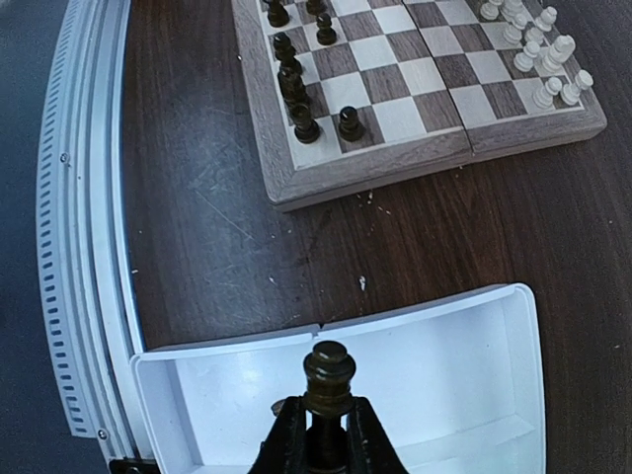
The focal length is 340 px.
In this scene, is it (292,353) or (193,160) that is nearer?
(292,353)

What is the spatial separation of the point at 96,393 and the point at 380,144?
31.9 cm

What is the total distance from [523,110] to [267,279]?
22.9 centimetres

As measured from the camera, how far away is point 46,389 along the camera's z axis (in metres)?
0.240

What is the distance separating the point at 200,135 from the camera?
25.9 centimetres

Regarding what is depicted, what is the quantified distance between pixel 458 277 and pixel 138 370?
23.5 centimetres

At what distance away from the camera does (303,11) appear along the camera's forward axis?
0.787 feet

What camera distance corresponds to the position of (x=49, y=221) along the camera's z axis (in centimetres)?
26.4

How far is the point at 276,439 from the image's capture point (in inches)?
2.71

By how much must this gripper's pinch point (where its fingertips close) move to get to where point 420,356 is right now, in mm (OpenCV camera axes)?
(66, 29, 121)

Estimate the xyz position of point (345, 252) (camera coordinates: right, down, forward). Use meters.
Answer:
(0.017, 0.012, 0.233)

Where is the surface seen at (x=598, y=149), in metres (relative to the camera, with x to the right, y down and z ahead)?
(0.248, -0.076, 0.221)

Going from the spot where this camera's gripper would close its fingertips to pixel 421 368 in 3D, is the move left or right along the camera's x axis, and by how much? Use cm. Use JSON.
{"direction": "right", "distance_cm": 6.7}

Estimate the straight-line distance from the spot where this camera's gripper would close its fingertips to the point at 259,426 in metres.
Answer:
0.159

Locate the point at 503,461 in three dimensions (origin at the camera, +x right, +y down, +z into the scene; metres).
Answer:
(0.141, 0.176, 0.192)

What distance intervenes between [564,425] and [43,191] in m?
0.540

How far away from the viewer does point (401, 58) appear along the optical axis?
0.730ft

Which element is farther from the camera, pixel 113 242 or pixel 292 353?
pixel 113 242

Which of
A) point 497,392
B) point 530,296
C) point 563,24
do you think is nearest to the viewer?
point 530,296

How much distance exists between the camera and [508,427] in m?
0.186

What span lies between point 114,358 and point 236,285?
0.452 feet

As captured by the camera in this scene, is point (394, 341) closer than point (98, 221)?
Yes

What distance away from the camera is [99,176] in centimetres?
26.6

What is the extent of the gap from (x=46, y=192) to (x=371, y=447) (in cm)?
37.6

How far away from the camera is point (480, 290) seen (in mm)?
199

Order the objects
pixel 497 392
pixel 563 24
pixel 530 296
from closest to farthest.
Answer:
pixel 530 296 → pixel 497 392 → pixel 563 24

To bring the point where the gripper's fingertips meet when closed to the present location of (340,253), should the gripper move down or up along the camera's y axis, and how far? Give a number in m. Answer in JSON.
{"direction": "up", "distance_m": 0.042}
